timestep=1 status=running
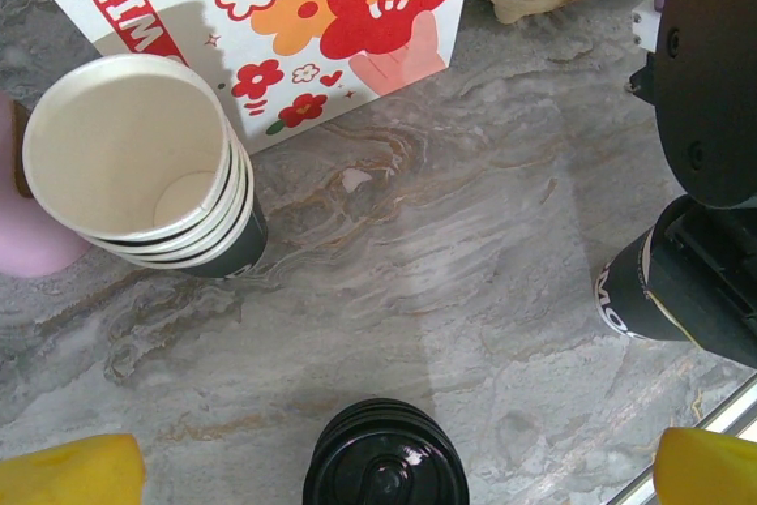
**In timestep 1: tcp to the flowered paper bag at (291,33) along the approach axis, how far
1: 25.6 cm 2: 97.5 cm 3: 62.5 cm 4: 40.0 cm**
1

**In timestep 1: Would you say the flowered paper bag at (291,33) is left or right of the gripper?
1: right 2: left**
2

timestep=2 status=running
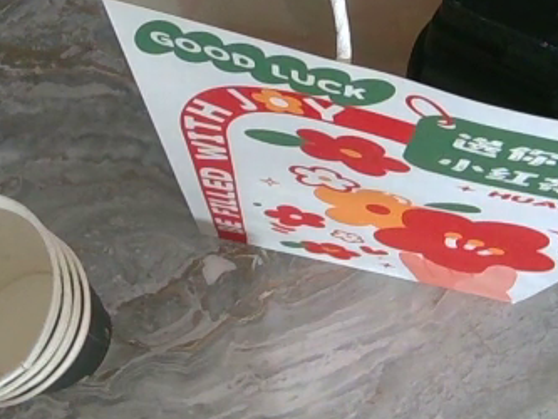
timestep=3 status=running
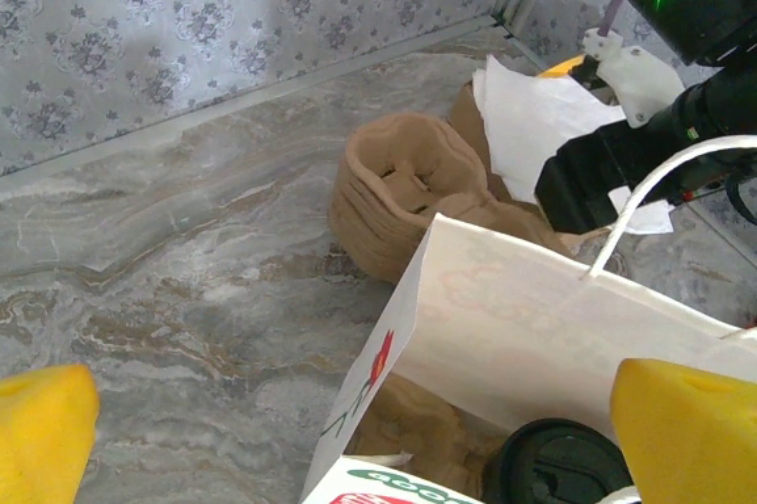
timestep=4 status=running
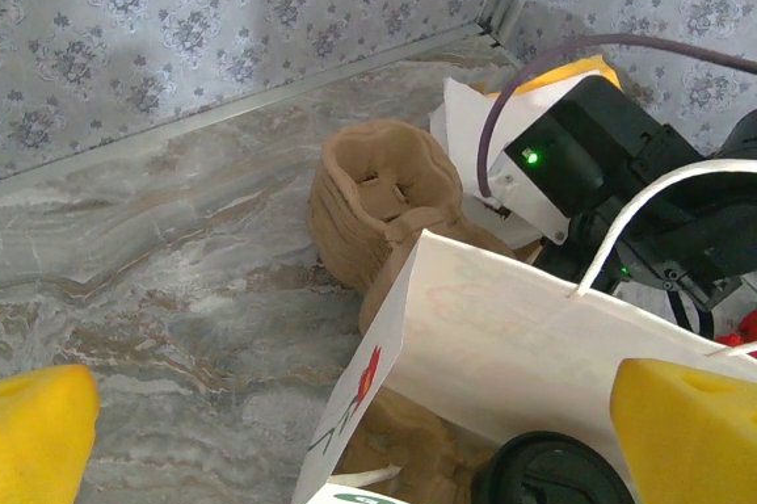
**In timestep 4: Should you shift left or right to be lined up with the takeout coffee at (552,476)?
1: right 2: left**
1

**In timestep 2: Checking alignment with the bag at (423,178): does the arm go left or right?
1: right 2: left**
1

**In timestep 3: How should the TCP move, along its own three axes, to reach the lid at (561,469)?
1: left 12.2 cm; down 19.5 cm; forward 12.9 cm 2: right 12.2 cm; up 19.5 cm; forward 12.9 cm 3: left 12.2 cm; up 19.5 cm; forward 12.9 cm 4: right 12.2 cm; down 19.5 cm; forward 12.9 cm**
4

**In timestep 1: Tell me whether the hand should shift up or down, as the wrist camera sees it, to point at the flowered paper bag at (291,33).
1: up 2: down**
1

